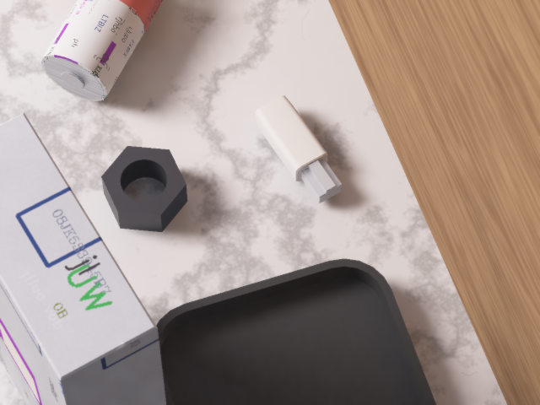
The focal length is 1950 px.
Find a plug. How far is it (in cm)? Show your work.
Location: (297, 148)
Endpoints: (266, 103), (331, 196)
Size in pixels = √((331 − 266)² + (196 − 103)²) = 113 px
Physical size ≈ 5.1 cm
Depth = focal length × physical size ÷ size in pixels = 1950 × 5.1 ÷ 113 = 88.0 cm
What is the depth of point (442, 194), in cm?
81.1
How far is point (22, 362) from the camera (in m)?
0.738
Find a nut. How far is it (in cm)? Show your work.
Location: (138, 168)
Endpoints: (140, 230), (148, 147)
Size in pixels = √((148 − 140)² + (230 − 147)²) = 83 px
Physical size ≈ 3.6 cm
Depth = focal length × physical size ÷ size in pixels = 1950 × 3.6 ÷ 83 = 84.6 cm
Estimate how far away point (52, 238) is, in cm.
66.9
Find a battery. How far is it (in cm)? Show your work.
Location: (96, 45)
Endpoints: (66, 17), (130, 55)
Size in pixels = √((130 − 66)² + (55 − 17)²) = 74 px
Physical size ≈ 3.2 cm
Depth = focal length × physical size ÷ size in pixels = 1950 × 3.2 ÷ 74 = 84.3 cm
